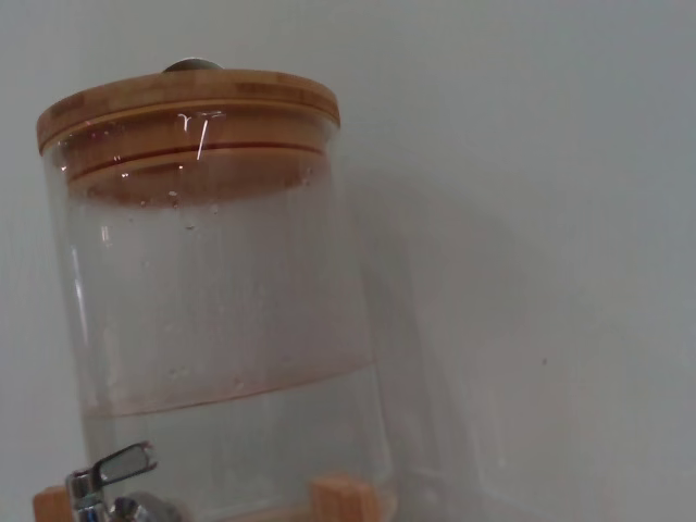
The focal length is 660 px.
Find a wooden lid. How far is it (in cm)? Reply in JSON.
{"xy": [182, 89], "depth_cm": 27.1}
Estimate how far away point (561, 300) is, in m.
0.381
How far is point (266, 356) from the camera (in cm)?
29.6
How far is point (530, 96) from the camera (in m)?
0.386
